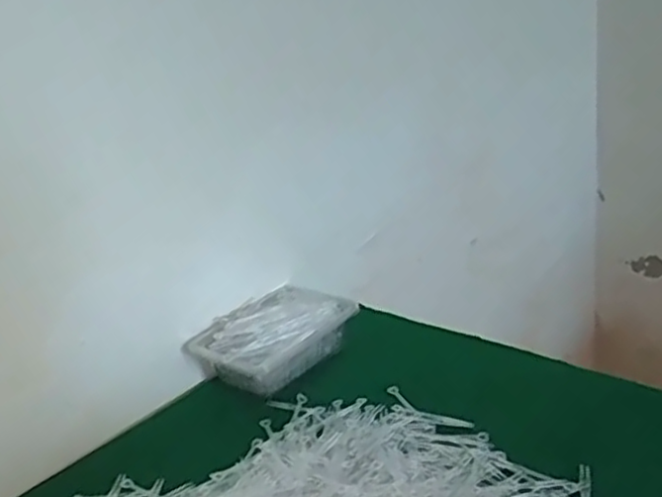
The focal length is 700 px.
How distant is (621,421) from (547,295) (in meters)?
0.826

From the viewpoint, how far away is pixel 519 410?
2.325ft

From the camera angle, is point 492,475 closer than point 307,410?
Yes

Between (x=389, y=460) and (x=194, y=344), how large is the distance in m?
0.283

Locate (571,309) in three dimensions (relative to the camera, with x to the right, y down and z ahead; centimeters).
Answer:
(56.0, 14.3, 161.7)

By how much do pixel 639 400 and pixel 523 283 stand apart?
76.6 cm

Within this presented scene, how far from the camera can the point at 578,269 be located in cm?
150.1

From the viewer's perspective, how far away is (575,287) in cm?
153.6

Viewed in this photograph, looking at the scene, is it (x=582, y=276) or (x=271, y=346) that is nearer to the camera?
(x=271, y=346)

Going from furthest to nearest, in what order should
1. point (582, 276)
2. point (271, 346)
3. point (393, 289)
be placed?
point (582, 276) → point (393, 289) → point (271, 346)

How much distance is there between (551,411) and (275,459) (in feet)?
0.905

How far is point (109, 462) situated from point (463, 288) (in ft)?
2.382

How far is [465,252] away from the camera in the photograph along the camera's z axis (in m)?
1.211

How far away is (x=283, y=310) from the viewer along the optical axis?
819 millimetres

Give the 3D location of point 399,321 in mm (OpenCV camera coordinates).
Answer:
(88, 94, 893)

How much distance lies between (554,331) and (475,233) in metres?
0.460

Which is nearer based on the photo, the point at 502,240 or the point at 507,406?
the point at 507,406

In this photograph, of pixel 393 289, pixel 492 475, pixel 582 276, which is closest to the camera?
pixel 492 475

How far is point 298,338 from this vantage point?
76.6 cm

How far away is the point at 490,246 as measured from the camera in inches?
50.84

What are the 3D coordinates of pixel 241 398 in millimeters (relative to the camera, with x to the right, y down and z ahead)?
(-98, 165, 768)

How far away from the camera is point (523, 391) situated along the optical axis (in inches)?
28.21

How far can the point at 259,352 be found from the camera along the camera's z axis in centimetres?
76.3
